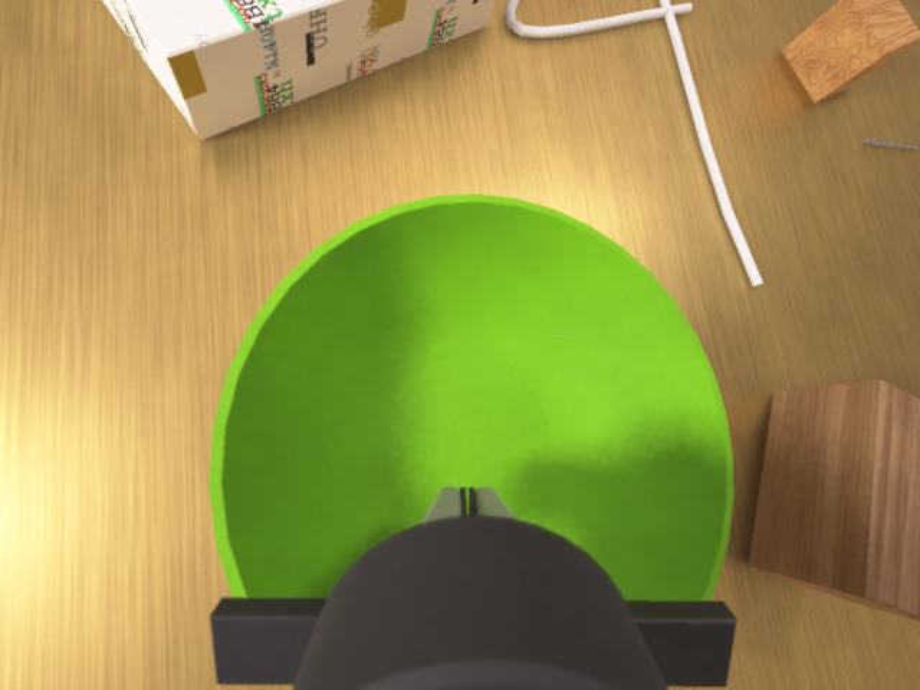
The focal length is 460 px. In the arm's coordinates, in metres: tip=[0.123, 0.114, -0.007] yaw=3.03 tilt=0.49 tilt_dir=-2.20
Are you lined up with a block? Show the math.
Block: pixel (843, 495)
Going straight down, the gripper lands at: (445, 493)
Error right in the picture ≈ 0.160 m
Error up in the picture ≈ 0.001 m
Picture right, in the arm's axes = (cos(yaw), sin(yaw)) = (cos(3.03), sin(3.03)) = (-0.994, 0.111)
Picture up, in the arm's axes = (-sin(yaw), cos(yaw)) = (-0.111, -0.994)
Move = error right × picture right + error up × picture up = 0.160 × (-0.994, 0.111) + 0.001 × (-0.111, -0.994) = (-0.159, 0.017) m
Goal = tip + move = (0.123, 0.114) + (-0.159, 0.017) = (-0.036, 0.131) m
Length of the move = √((-0.159)² + 0.017²) = 0.160 m
Lined up (within 0.02 m)? 0.160 ≥ 0.02, so no
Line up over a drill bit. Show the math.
Drill bit: pixel (889, 144)
Going straight down, the gripper lands at: (445, 493)
Error right in the picture ≈ 0.305 m
Error up in the picture ≈ 0.222 m
Picture right, in the arm's axes = (cos(yaw), sin(yaw)) = (cos(3.03), sin(3.03)) = (-0.994, 0.111)
Picture up, in the arm's axes = (-sin(yaw), cos(yaw)) = (-0.111, -0.994)
Move = error right × picture right + error up × picture up = 0.305 × (-0.994, 0.111) + 0.222 × (-0.111, -0.994) = (-0.328, -0.187) m
Goal = tip + move = (0.123, 0.114) + (-0.328, -0.187) = (-0.205, -0.073) m
Length of the move = √((-0.328)² + (-0.187)²) = 0.378 m
Already lined up (within 0.02 m)? 0.378 ≥ 0.02, so no
